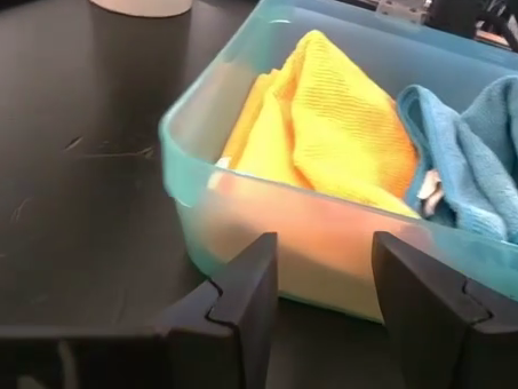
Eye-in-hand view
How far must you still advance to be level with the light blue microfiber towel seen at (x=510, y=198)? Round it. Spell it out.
Five centimetres.
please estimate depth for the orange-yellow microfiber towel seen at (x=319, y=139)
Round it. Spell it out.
Eighteen centimetres.
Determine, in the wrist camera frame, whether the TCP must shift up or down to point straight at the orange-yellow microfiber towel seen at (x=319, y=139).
Up.
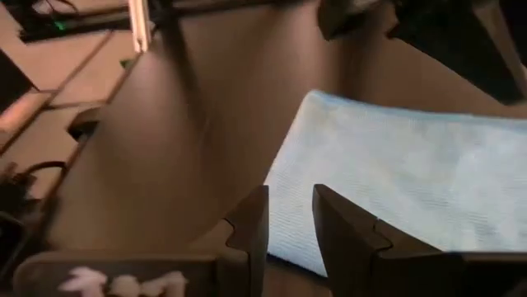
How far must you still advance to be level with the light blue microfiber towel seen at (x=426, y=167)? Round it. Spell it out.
Eight centimetres.
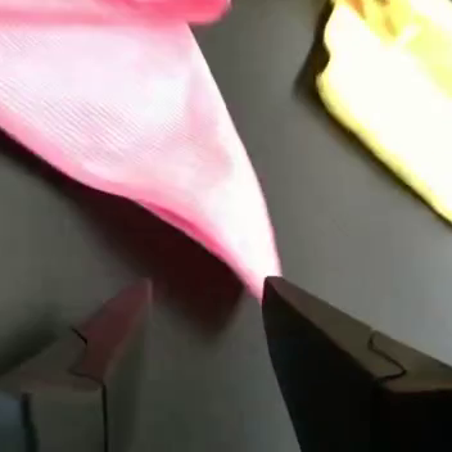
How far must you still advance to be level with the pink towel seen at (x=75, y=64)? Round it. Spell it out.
Seven centimetres.
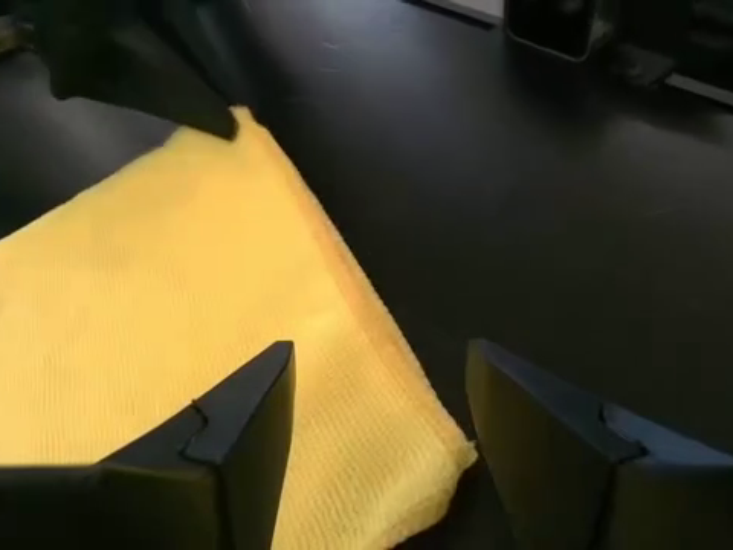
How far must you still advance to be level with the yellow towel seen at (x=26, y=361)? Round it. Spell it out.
Seven centimetres.
